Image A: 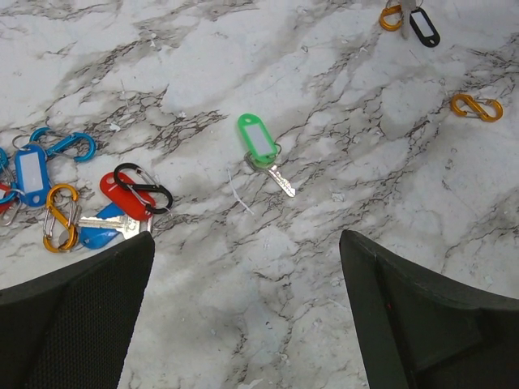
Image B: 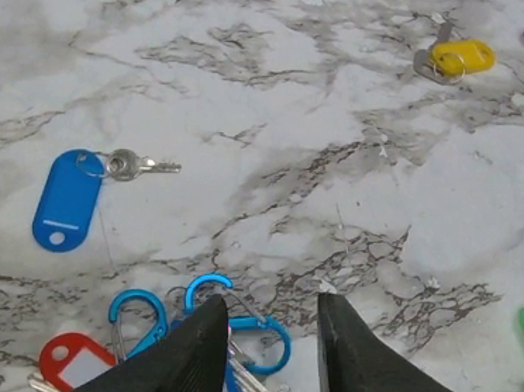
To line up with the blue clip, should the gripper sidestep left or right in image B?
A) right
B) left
B

